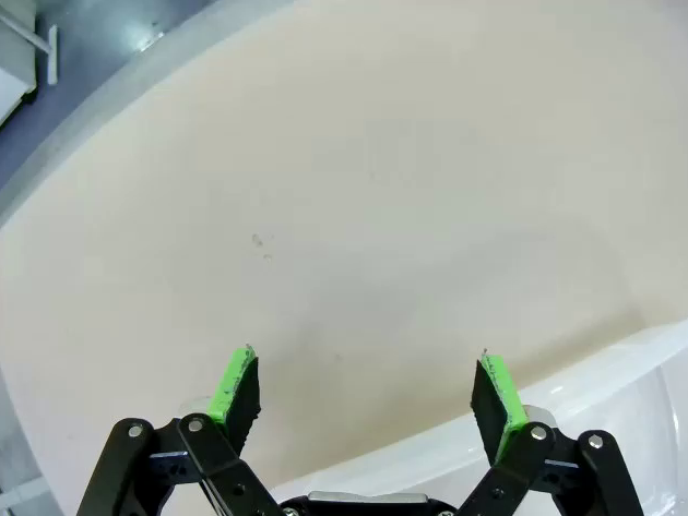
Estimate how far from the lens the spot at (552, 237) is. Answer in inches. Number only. 9.1
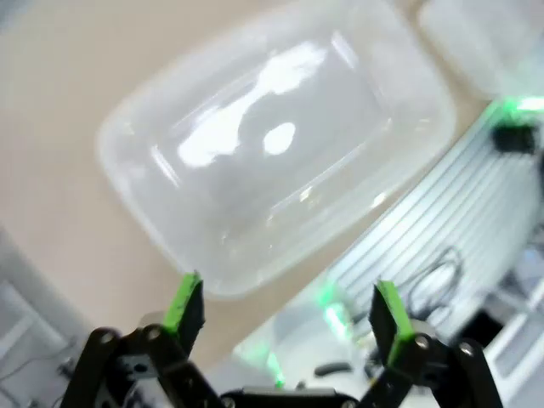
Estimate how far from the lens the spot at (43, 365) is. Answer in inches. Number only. 47.7
